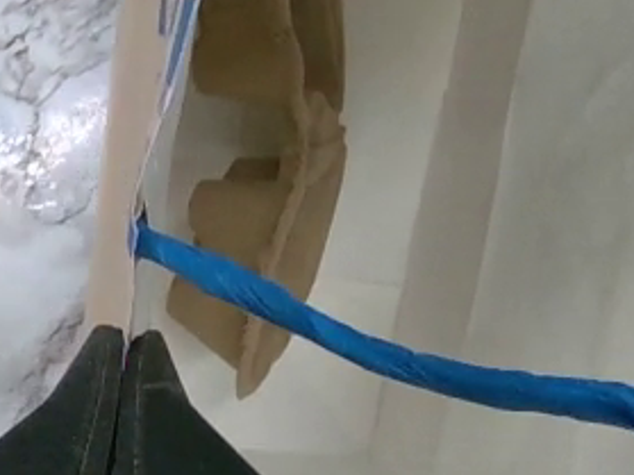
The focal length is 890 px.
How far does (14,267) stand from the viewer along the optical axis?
43.1 cm

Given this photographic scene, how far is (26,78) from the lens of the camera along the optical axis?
42.2cm

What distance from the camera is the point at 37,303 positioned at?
0.433 metres

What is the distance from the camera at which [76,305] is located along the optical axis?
43.5 centimetres

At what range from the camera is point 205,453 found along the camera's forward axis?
90 mm

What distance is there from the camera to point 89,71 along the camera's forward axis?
42.4 centimetres

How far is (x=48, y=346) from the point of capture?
43.6 cm

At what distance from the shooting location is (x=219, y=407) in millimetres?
403

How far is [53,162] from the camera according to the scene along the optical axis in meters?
0.427
